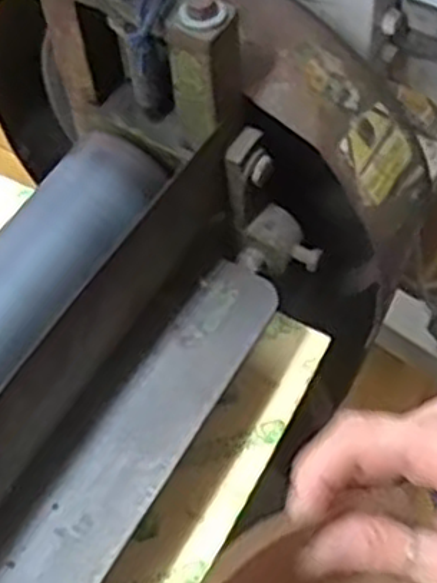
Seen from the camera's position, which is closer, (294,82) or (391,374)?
(294,82)

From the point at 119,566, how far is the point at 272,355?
0.528 ft

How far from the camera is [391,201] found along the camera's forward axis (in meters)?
0.56

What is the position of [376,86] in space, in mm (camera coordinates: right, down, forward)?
(96, -125, 541)

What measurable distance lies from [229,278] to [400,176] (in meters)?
0.12

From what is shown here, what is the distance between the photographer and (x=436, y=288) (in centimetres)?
95.8

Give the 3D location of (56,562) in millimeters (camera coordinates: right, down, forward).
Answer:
(-82, 137, 492)

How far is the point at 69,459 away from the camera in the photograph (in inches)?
20.29

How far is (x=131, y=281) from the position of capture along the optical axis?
1.722 feet

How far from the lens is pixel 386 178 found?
552 millimetres

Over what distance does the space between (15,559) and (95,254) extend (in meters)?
0.16

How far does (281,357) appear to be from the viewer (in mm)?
618

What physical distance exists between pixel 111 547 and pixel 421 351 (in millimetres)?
639

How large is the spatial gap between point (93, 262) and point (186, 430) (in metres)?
0.11

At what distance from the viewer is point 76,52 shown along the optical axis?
515 millimetres

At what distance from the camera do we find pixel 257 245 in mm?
572

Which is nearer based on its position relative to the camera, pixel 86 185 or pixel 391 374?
pixel 86 185

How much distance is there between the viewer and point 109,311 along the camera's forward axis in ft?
1.68

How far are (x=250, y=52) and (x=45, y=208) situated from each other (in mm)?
144

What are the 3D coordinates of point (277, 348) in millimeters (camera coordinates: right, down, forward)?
(40, 38, 620)
